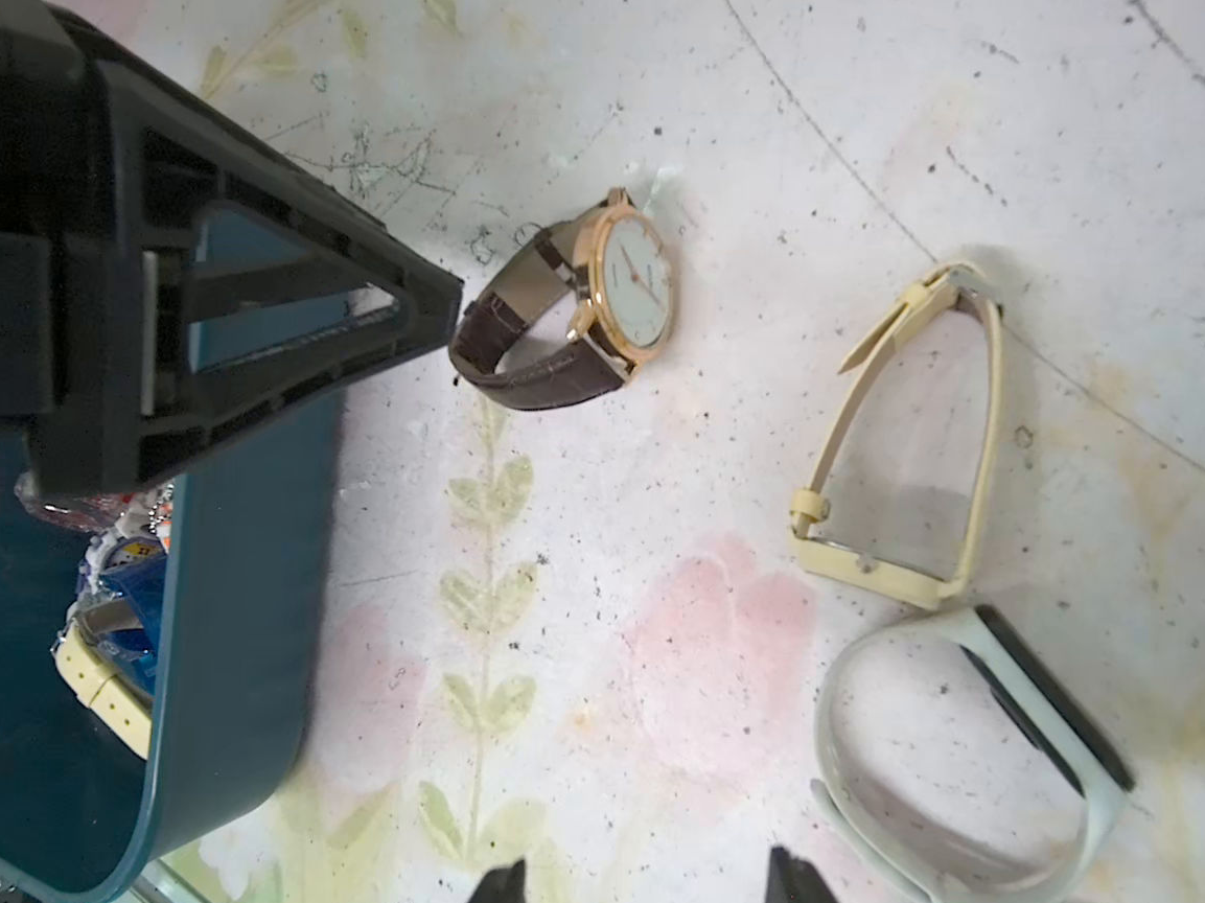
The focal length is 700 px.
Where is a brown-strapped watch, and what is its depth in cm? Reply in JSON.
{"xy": [597, 258], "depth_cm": 18.7}
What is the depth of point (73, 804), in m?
0.252
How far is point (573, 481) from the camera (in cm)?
22.7
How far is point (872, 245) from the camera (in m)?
0.190
